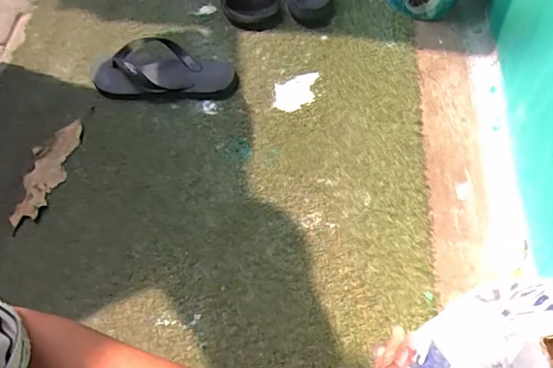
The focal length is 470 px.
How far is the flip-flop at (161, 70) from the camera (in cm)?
82.9
